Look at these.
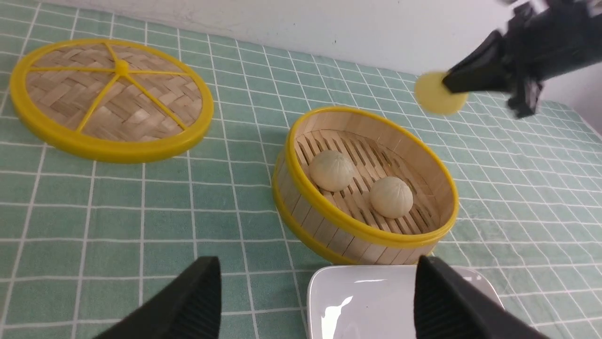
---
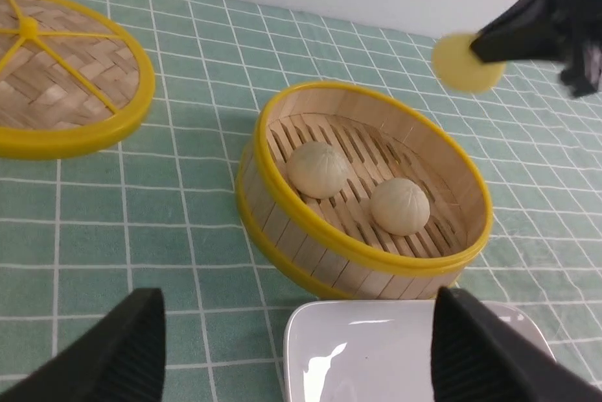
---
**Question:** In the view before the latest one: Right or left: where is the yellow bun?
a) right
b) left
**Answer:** a

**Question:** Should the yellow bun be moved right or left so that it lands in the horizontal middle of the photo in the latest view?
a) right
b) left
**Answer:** b

